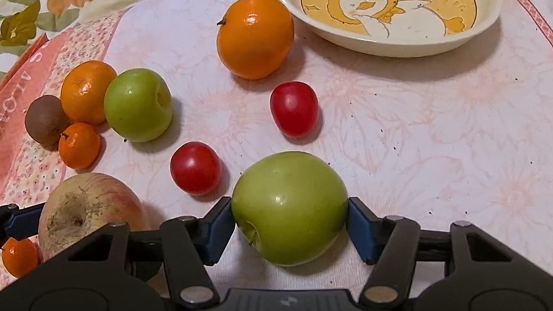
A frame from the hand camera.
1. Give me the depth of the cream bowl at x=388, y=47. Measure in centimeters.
Around 19.1 cm
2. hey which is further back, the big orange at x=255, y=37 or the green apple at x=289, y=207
The big orange
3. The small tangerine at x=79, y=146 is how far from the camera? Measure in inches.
Around 8.2 in
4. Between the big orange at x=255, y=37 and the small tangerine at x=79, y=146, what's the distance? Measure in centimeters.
Around 16.2 cm
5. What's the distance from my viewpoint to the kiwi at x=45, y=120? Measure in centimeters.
Around 22.9 cm
